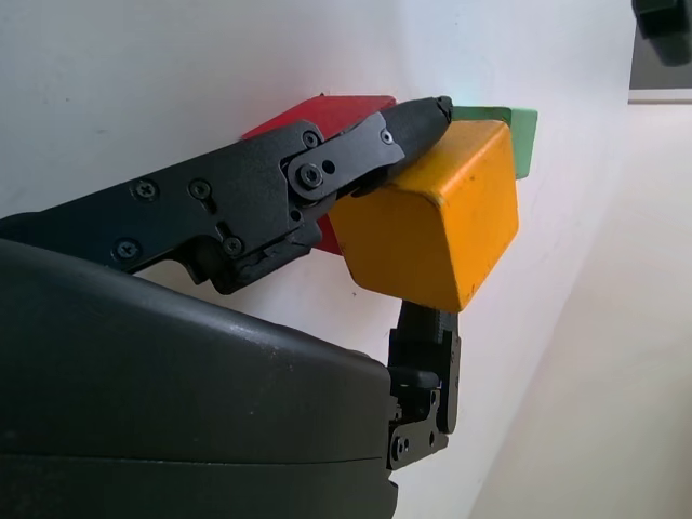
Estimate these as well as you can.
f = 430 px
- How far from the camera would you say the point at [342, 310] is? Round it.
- Somewhere near 23 centimeters.
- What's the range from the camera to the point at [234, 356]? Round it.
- About 6 centimeters from the camera.
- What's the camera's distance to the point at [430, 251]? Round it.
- 11 centimeters, roughly.
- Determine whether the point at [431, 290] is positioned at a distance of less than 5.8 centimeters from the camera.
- no
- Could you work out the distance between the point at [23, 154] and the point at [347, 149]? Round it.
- The distance is about 9 centimeters.
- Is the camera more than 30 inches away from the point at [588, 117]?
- no
